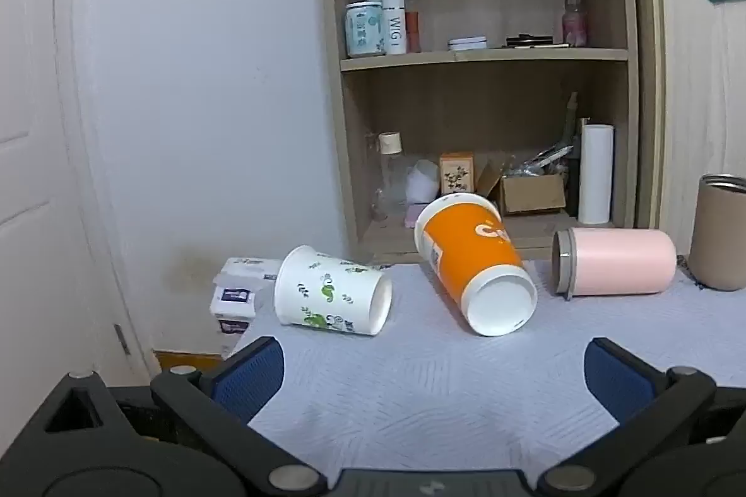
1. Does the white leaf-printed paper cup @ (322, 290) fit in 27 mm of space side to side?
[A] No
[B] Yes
A
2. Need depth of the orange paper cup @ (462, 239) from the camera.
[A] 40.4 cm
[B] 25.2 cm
A
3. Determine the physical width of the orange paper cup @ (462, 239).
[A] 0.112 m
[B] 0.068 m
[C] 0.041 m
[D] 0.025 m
B
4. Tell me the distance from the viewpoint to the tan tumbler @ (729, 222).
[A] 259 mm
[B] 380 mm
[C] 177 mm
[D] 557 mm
B
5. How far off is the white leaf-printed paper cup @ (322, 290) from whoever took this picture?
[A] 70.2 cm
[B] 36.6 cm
B
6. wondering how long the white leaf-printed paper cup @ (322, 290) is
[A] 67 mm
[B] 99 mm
B
